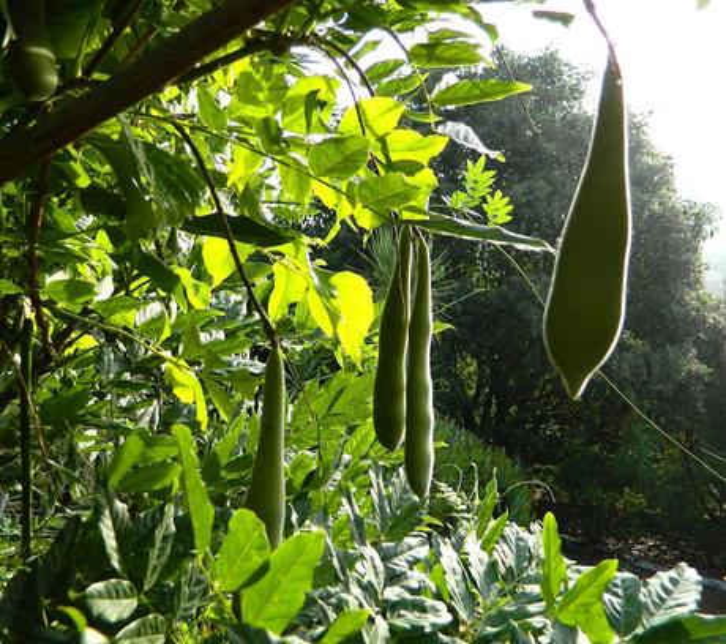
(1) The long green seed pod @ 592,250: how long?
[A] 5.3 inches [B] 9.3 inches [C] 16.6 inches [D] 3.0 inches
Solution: [A] 5.3 inches
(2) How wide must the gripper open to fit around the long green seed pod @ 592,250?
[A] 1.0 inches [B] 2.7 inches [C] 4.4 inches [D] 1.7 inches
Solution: [A] 1.0 inches
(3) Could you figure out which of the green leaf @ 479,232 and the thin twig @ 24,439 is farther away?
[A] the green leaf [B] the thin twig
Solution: [B] the thin twig
